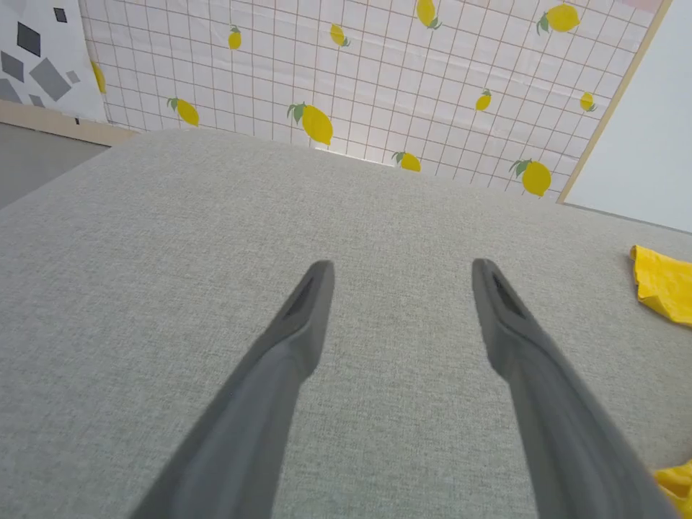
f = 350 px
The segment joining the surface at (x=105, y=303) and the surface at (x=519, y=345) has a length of 23.3 centimetres.
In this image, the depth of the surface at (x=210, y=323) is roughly 21.9 centimetres.
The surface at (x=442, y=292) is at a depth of 25.4 centimetres.
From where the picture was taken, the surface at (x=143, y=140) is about 41.1 centimetres away.
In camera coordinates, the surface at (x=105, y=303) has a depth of 22.5 centimetres.
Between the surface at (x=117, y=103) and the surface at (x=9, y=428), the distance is 104.3 centimetres.
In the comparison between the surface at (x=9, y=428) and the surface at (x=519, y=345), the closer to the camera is the surface at (x=519, y=345).
